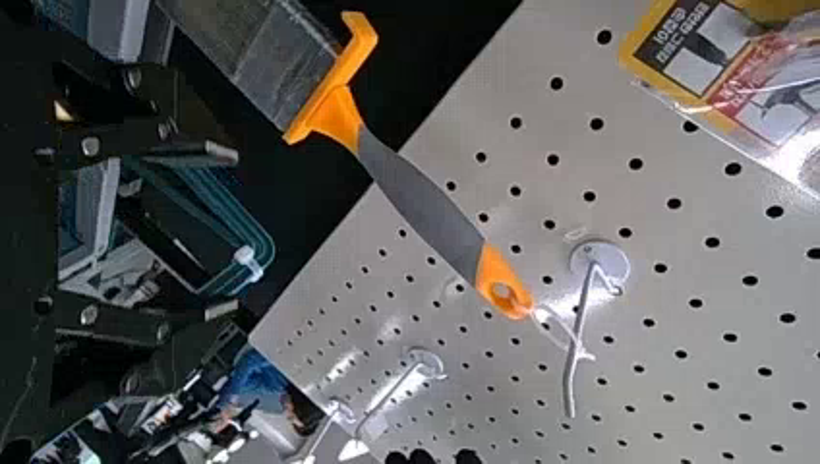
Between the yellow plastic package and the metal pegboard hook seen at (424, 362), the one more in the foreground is the yellow plastic package.
